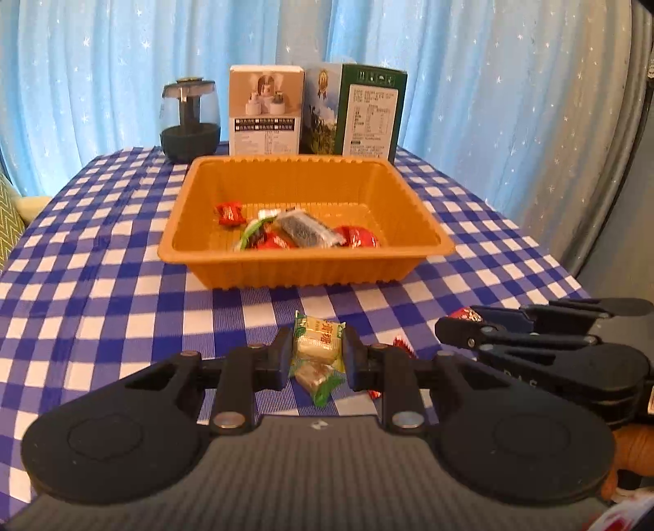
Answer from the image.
How far is pixel (222, 414) from me, looking through this camera? (Unit: mm) A rough figure will do.
Answer: 61
What's the distance from my viewpoint to pixel (191, 179)? (Unit: mm) A rough figure will do.
Answer: 325
Now find how far the orange tray seen at (286, 274) is from pixel (482, 298). (Unit: mm) A rough figure will do.
Answer: 222
Looking at this photo, is the green-wrapped candy seen at (321, 380) or the white box seen at (266, 110) farther from where the picture was taken?
Answer: white box
Tell me if the orange tray seen at (286, 274) is nearer to the camera than 100mm.
Answer: No
Depth reading at the green box seen at (364, 114)? (Unit: mm) A rough figure will do.
Answer: 467
Where along the depth axis is pixel (136, 310), counting from the camera? (Unit: mm) A rough figure will do.
Answer: 251
How far off is the green box seen at (364, 114) from pixel (570, 185)? (Unit: mm) A rough figure will do.
Answer: 970
